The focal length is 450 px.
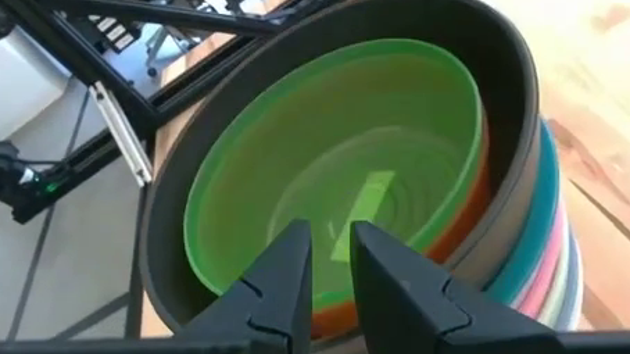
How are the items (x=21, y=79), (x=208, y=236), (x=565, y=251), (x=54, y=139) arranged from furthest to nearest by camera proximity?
(x=21, y=79) > (x=54, y=139) > (x=208, y=236) > (x=565, y=251)

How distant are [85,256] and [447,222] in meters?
2.435

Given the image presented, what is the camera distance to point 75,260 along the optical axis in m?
2.243

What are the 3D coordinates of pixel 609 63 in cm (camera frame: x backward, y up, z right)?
(-32.8, 8.2, 21.1)

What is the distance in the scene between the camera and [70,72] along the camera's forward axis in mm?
572

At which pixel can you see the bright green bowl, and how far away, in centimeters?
(328, 178), 20.9 centimeters

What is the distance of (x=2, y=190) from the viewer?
666 millimetres

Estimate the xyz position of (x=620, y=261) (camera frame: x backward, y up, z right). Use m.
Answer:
(-0.250, -0.045, 0.164)

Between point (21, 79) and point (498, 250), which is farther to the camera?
point (21, 79)

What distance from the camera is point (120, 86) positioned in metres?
0.596

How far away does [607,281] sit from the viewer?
0.812 feet

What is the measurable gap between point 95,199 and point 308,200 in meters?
2.664

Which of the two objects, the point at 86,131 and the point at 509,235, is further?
the point at 86,131

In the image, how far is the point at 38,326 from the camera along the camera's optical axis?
205.4 centimetres

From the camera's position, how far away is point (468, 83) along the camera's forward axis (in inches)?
6.05

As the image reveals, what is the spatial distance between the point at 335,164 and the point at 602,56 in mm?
251

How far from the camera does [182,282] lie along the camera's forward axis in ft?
0.541

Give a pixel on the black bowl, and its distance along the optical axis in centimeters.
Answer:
[508,67], 14.5 centimeters

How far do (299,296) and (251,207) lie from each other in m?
0.136
